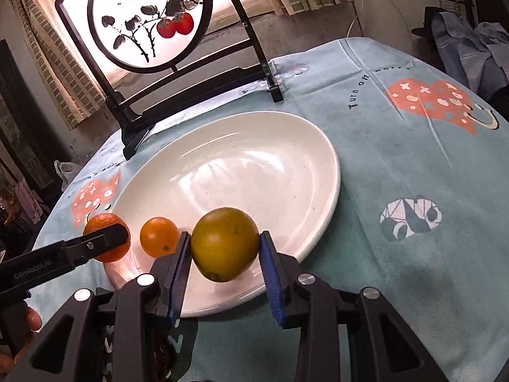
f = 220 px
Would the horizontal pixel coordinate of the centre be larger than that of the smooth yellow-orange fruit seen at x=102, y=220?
yes

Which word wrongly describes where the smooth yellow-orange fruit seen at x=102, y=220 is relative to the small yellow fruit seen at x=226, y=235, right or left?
right

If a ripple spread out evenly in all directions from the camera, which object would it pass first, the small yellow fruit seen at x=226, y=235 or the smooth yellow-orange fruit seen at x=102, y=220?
the small yellow fruit

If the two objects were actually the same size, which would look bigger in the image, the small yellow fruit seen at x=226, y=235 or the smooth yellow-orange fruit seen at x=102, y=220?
the small yellow fruit

